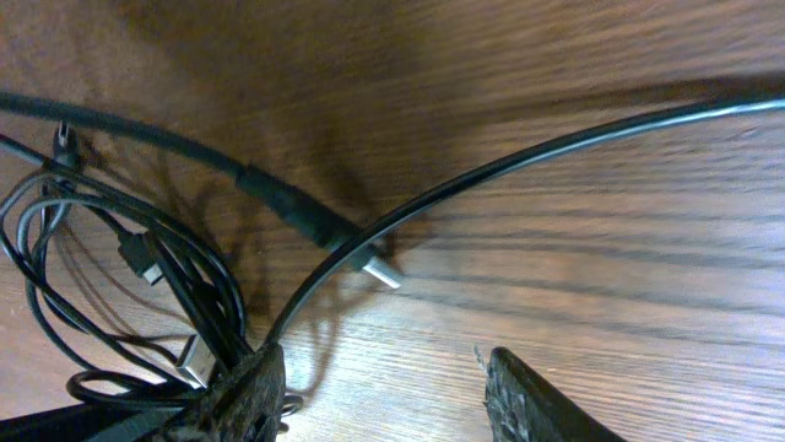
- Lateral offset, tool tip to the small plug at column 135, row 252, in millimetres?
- 99mm left
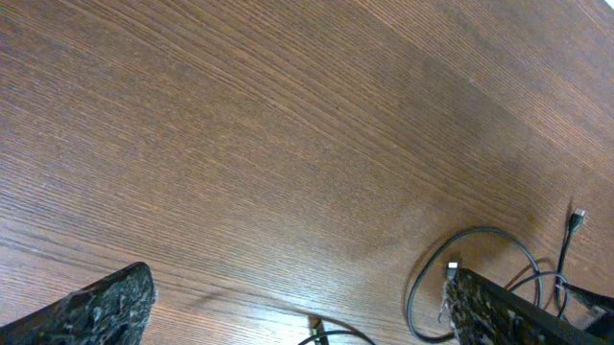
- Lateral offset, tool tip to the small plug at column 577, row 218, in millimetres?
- 308mm right
